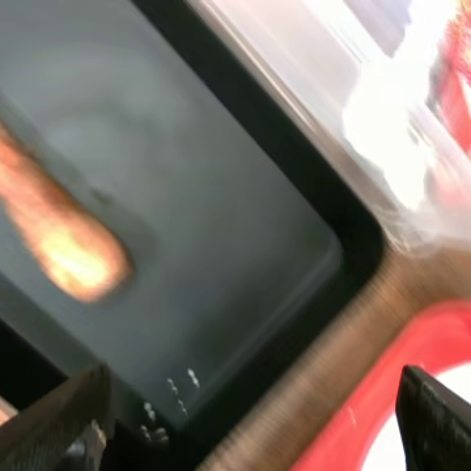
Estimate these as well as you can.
How far do the fingertips need to slide left or right to match up with the orange carrot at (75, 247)?

left 3.3in

What distance along the pointing axis separates the jaws from the black tray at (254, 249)?

5.9in

What distance along the pointing axis separates the jaws from the orange carrot?

4.1in

